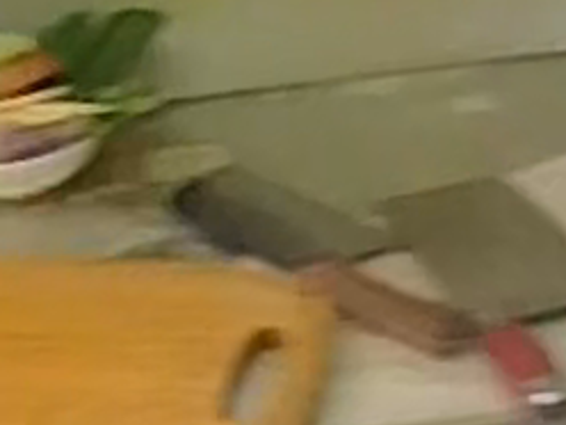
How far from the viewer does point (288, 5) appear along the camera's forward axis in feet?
4.209

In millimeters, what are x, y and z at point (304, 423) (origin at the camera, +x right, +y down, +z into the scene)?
(12, 117, 991)

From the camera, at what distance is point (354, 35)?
4.205ft

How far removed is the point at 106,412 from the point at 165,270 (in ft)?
0.350

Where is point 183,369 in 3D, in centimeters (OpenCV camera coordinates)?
(-5.5, 8.8, 100.6)

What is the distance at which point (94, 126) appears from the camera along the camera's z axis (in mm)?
1190

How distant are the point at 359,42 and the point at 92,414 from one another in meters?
0.407

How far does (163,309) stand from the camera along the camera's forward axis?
1.038 metres

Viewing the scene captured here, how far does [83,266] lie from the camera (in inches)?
41.79

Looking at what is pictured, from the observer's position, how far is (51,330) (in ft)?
3.365

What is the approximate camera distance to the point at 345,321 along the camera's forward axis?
3.467ft

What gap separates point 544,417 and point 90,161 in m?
0.402

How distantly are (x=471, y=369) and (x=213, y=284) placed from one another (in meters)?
0.165

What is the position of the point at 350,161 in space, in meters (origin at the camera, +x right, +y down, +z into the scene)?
(0.047, -0.036, 1.247)

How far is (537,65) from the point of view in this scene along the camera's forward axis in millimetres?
1238

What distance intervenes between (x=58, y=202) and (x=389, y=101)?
244 mm

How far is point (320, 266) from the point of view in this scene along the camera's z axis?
1085 mm
